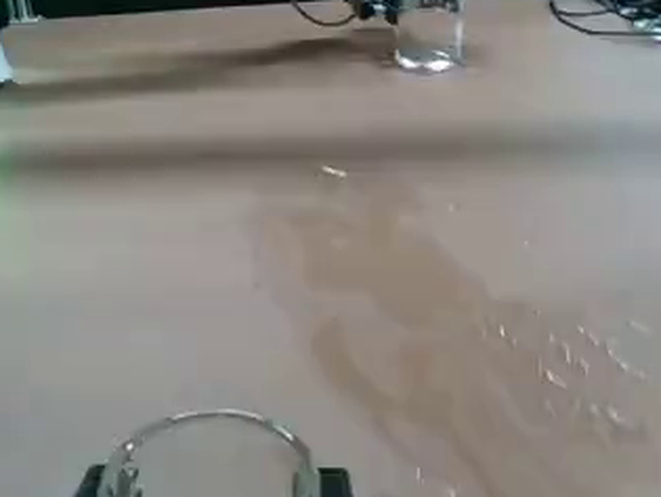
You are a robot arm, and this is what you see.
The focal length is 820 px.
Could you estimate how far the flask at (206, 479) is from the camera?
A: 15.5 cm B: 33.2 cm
A
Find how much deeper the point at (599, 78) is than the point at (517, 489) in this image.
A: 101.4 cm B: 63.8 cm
B
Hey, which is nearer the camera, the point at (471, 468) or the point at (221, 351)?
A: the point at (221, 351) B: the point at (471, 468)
B
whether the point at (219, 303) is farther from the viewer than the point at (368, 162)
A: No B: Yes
A
